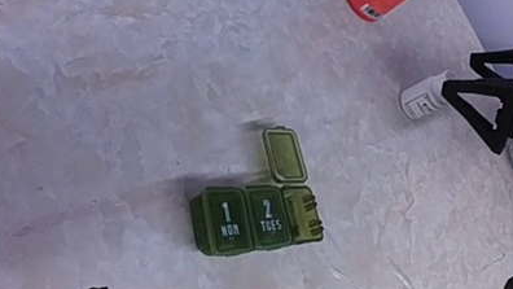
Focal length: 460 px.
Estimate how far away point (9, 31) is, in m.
0.24
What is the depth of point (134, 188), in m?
0.25
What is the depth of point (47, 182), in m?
0.22
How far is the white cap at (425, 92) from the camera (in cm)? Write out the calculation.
True size ≈ 3.3 cm
Opposite edges: (420, 82), (435, 111)
Apparent size = √((435 - 420)² + (111 - 82)²) = 33 px
Distance from the camera = focal length · true size / apparent size = 460 · 3.3 / 33 = 46.0 cm
